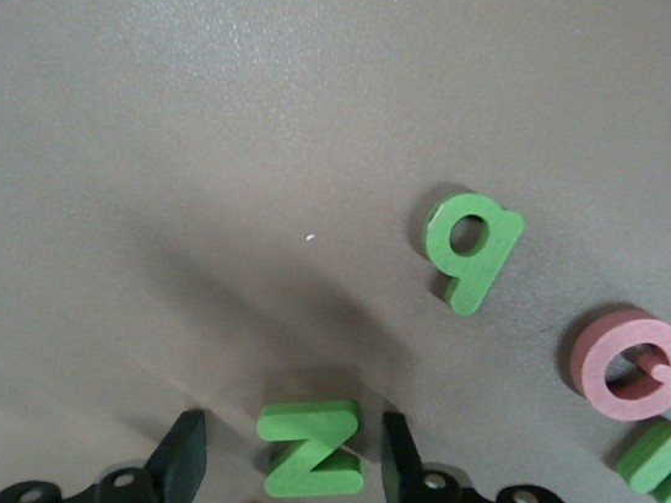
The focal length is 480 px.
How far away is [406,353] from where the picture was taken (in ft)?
0.481

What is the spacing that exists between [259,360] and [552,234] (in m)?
0.095

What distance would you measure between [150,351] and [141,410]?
0.021 m

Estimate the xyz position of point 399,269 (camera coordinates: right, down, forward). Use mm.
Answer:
(19, 5, 141)

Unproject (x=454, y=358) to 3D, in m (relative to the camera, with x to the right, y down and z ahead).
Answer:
(0.037, 0.033, 0.147)

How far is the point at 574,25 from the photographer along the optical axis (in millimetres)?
129

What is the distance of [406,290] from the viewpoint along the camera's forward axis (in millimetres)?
143

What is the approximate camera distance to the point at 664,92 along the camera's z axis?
133mm

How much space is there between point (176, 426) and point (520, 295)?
0.368ft

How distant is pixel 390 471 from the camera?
0.134 m

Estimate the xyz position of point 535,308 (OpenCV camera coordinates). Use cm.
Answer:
(6.0, 1.7, 14.4)

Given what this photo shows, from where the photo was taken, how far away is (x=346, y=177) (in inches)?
5.35

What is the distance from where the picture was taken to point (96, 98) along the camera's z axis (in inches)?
5.16

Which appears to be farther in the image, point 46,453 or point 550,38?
point 46,453

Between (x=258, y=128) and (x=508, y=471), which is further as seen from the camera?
(x=508, y=471)

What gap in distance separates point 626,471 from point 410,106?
0.436 feet

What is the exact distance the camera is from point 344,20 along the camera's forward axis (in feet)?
0.420

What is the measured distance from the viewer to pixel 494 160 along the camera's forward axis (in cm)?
13.6

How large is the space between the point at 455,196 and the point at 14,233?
0.422 feet

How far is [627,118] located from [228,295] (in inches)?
4.85
